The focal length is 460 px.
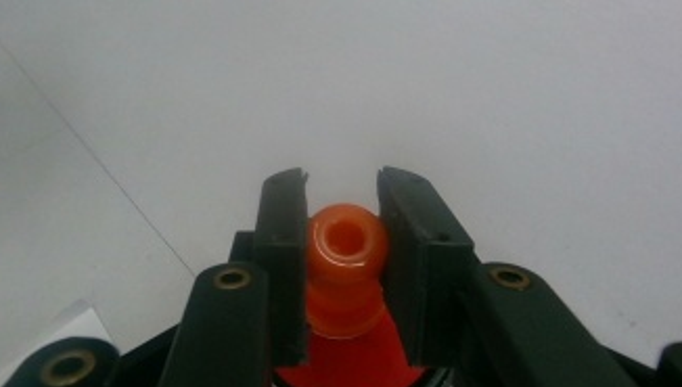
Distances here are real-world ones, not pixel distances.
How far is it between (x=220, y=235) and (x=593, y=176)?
0.468ft

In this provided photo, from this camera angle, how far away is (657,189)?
176 millimetres

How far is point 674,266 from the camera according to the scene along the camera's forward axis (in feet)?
0.51

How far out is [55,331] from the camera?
5.63 inches

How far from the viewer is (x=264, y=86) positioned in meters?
0.22

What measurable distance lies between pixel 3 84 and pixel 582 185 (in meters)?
0.28

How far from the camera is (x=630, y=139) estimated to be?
0.632 ft

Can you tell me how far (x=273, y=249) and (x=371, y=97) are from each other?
0.15 meters

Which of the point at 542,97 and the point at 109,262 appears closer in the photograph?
the point at 109,262

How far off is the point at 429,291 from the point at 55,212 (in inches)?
6.38

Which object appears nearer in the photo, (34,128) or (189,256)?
(189,256)

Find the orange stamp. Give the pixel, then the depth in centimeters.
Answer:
(344, 270), 9.1 centimeters

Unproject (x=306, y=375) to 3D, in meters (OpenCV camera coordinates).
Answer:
(-0.010, 0.049, 0.123)

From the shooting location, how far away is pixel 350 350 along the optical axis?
0.13 meters

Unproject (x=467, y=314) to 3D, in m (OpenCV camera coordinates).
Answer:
(0.019, 0.019, 0.073)

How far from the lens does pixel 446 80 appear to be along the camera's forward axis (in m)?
0.22

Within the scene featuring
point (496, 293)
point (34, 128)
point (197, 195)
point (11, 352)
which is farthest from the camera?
point (34, 128)

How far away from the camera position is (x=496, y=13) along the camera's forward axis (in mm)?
253
